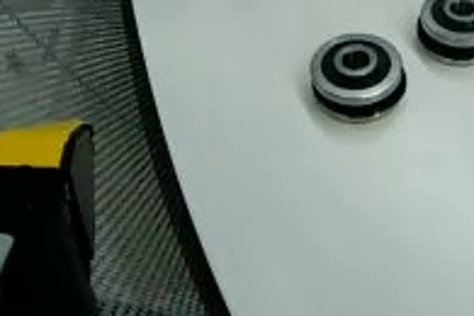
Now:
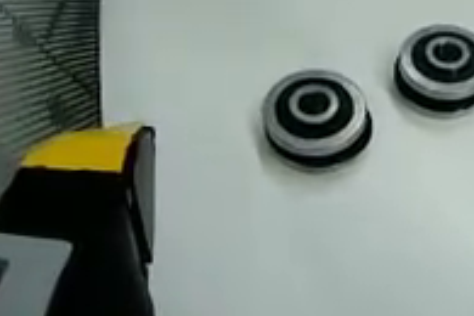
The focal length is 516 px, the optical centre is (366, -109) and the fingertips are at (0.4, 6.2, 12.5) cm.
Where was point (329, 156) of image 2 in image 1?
[372, 106]
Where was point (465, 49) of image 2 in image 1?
out of view
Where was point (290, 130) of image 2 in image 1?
[336, 83]
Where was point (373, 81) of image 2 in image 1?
[399, 37]
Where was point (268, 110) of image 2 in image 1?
[315, 68]
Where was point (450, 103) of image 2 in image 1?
[469, 50]
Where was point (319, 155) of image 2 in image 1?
[364, 104]
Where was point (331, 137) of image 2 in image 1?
[373, 88]
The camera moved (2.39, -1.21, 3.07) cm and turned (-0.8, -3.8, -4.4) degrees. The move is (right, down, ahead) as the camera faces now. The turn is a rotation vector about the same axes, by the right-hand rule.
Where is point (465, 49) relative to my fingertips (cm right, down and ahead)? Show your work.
In image 1: out of view, so can't triangulate
Estimated depth ≈ 22.1 cm
Right of the camera ≈ 4.5 cm
Down from the camera ≈ 7.1 cm
Offset = (right, down, depth) − fingertips = (4.5, 7.1, 22.1) − (0.4, 6.2, 12.5) = (4.1, 0.9, 9.6) cm
Would closing now pinch that exact spot? no
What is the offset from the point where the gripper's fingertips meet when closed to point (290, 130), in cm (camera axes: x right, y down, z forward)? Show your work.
In image 1: (336, 83)
Lens distortion: large, but it has little effect on this depth
Without the rotation = (336, 83) rotated by (0.8, 3.8, 4.4) degrees = (356, 73)
Shift in x = 356 − 290 = 66 px
Pixels from centre = 356 − 366 = -10 px
Depth = (focal length × move right − pixels from centre × move ahead) / shift = (516 × 2.39 − (-10) × 3.07) / 66 = (1233.24 − (-30.7)) / 66 = 1263.94 / 66 = 19.2 cm
Right of the camera ≈ -3.1 cm
Down from the camera ≈ 9.7 cm
Offset = (right, down, depth) − fingertips = (-3.1, 9.7, 19.2) − (0.4, 6.2, 12.5) = (-3.5, 3.5, 6.7) cm
Would closing now pinch that exact spot? no
